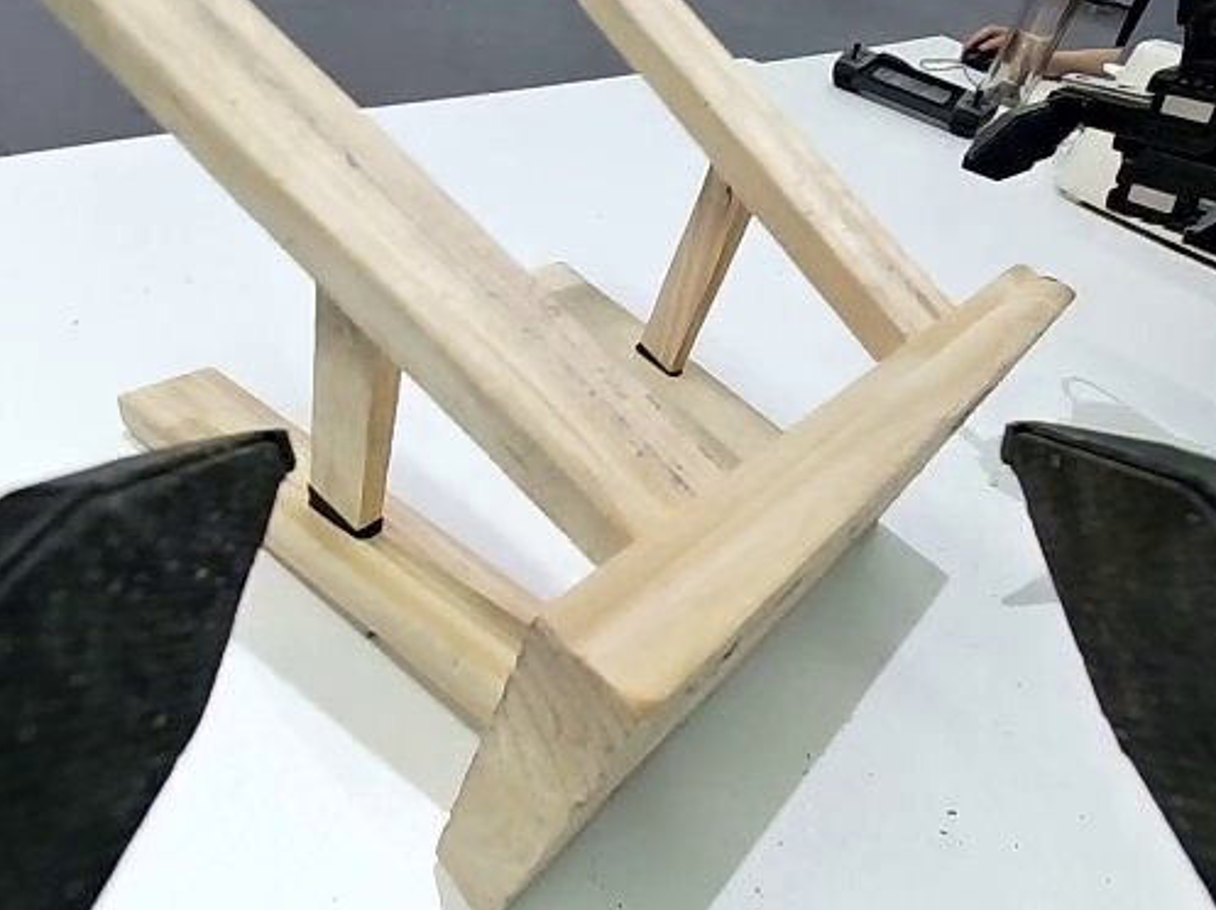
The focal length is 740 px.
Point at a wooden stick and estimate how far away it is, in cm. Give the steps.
Location: (847, 255)
Edge pixels: (721, 173), (783, 118)
Size in pixels = sqrt((783 - 721)^2 + (173 - 118)^2) = 83 px
True size ≈ 3.1 cm
Distance from the camera = focal length * true size / size in pixels = 740 * 3.1 / 83 = 27.6 cm
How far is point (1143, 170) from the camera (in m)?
0.352
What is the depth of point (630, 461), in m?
0.161
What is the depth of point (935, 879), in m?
0.233
